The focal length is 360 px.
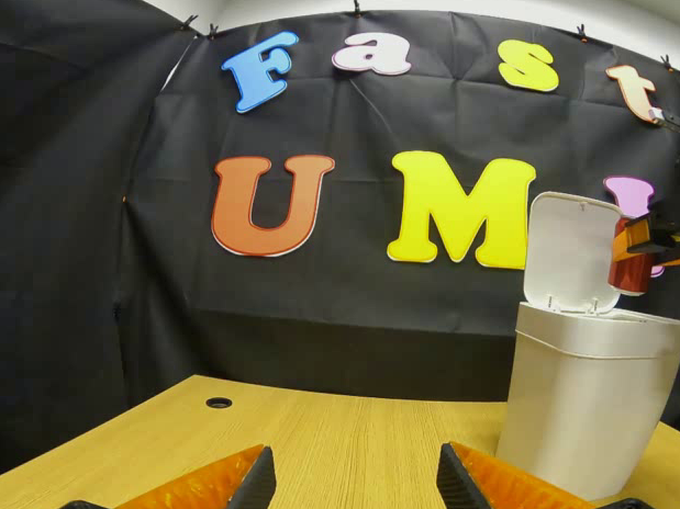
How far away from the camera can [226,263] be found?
762mm

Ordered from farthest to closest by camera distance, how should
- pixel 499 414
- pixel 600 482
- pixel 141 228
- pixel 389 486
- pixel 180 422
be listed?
pixel 141 228
pixel 499 414
pixel 180 422
pixel 389 486
pixel 600 482

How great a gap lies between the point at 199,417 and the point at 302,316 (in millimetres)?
317

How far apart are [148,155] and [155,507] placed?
0.948 m

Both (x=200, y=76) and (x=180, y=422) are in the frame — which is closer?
(x=180, y=422)

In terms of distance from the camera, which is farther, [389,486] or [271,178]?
[271,178]

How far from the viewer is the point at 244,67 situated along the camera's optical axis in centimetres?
86.9

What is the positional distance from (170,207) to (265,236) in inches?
10.27

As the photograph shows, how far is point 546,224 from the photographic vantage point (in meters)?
0.449

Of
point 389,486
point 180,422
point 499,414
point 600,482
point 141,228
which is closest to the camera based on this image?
point 600,482

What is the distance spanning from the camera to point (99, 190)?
69.9cm

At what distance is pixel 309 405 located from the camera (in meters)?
0.620

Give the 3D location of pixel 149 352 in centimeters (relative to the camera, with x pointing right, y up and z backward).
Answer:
(-47.5, -25.3, -74.5)

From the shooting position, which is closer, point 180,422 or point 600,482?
point 600,482

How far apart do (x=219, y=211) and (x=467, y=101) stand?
0.684m

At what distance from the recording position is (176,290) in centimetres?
75.2

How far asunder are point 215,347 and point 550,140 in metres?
1.001

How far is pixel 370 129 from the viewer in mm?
799

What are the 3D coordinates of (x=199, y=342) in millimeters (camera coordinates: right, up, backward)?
(-332, -222, -749)

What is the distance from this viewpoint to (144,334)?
752mm

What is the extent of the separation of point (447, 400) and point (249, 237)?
597 mm

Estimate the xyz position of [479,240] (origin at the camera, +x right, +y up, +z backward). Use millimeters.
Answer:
(299, 41, -718)

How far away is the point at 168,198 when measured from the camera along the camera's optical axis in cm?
78.6
